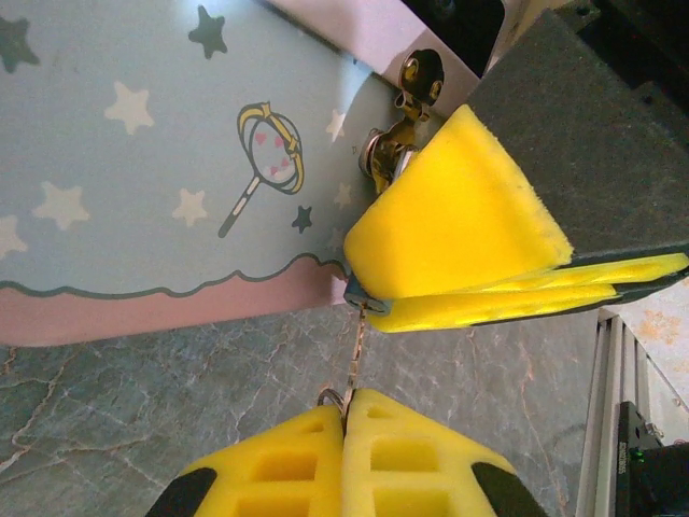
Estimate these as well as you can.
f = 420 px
point-to-point distance the padlock at pixel x=352, y=292–pixel x=216, y=391 (cm) = 10.7
closer to viewer the worktop at pixel x=163, y=409 vs the latch at pixel x=404, y=123 = latch
the padlock at pixel x=352, y=292 depth from viewpoint (cm) = 9.7
pixel x=600, y=154 camera range (cm) = 7.8
